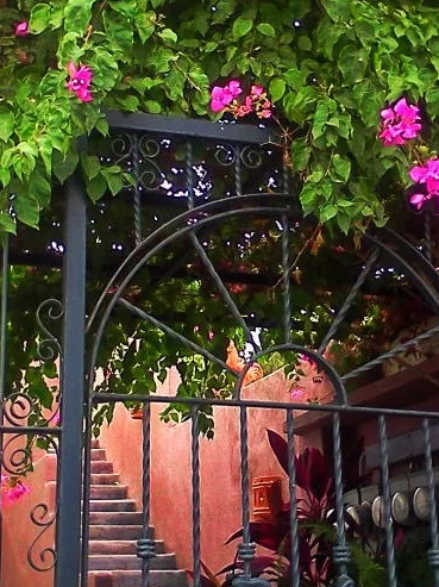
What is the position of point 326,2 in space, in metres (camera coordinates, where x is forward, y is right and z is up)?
(3.01, 0.34, 0.93)

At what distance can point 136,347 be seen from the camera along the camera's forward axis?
4.82m

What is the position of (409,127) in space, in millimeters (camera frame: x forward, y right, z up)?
(3010, 607, 528)

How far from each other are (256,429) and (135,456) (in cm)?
215

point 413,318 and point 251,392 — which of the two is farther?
point 251,392

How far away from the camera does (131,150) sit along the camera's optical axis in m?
3.02

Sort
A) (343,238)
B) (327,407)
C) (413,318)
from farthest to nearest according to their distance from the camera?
(413,318)
(343,238)
(327,407)

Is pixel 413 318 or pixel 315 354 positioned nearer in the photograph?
pixel 315 354

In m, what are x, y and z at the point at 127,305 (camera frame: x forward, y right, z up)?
(2.90, -0.28, -0.04)

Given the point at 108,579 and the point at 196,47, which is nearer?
the point at 196,47

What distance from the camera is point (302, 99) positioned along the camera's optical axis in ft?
9.92

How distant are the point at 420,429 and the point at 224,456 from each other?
7.18 ft

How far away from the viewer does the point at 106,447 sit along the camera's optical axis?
9937 millimetres

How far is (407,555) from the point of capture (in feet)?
16.1

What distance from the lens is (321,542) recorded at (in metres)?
5.37

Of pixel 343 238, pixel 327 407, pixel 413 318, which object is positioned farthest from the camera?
pixel 413 318

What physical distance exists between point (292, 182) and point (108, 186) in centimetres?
63

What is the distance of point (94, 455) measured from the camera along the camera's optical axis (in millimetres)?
9856

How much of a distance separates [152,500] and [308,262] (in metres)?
4.69

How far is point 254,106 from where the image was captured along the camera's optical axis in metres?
3.12

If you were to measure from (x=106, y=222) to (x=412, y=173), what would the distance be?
1333 millimetres

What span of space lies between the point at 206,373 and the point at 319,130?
2.48 meters

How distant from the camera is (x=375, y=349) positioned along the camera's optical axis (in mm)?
5294
